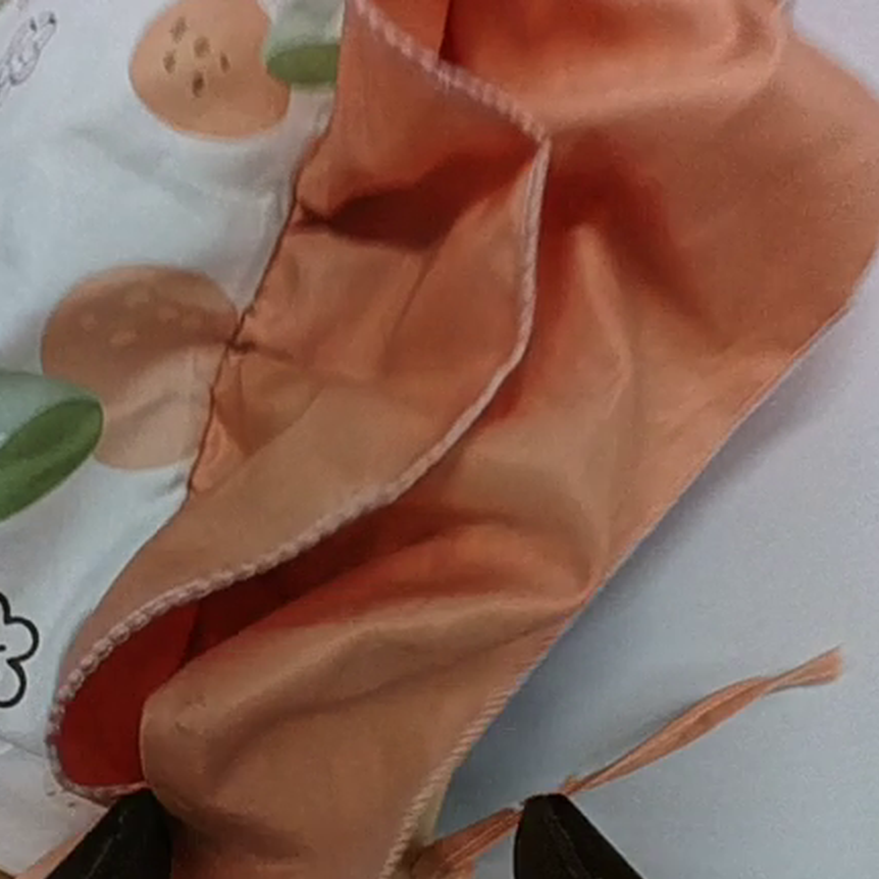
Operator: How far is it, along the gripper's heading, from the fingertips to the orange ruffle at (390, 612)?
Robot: Still 13 mm.
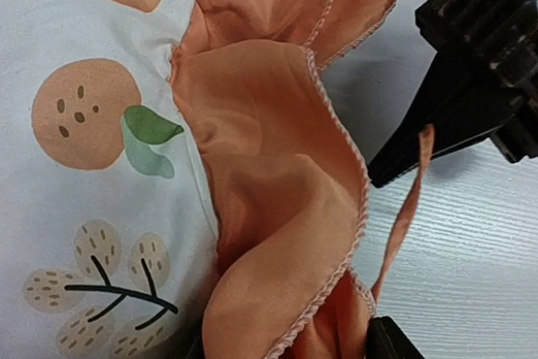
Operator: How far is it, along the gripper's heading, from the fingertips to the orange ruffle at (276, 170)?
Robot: Still 32 mm.
